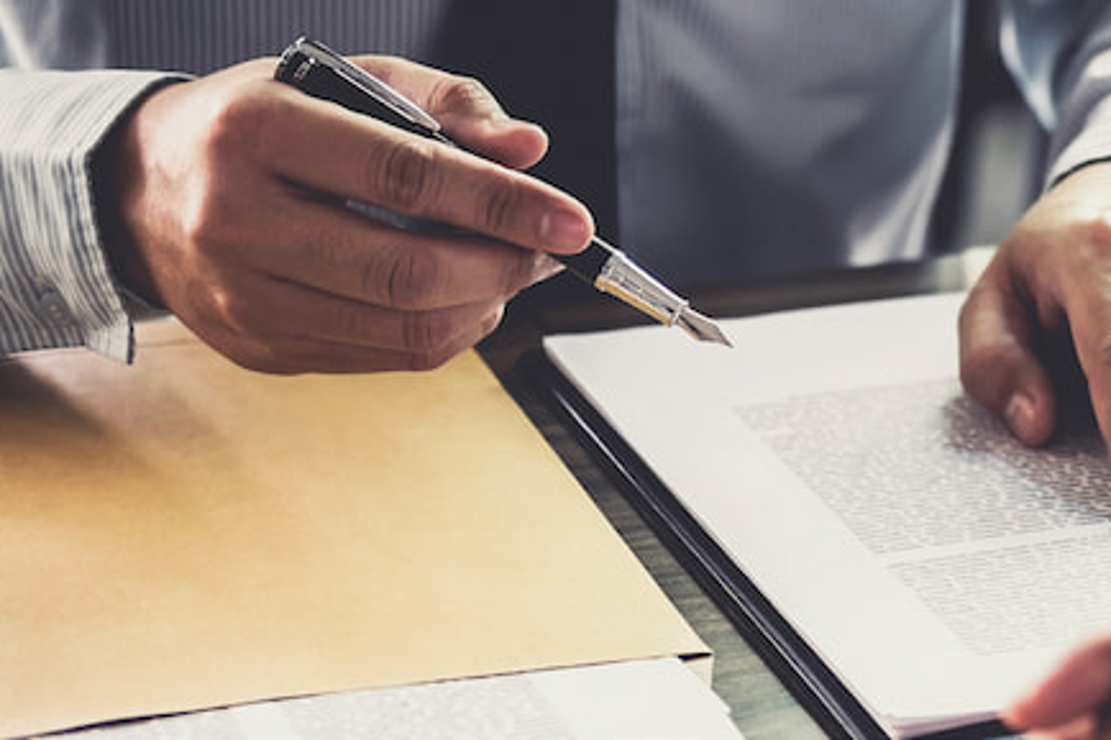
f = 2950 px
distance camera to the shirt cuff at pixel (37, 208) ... 898 mm
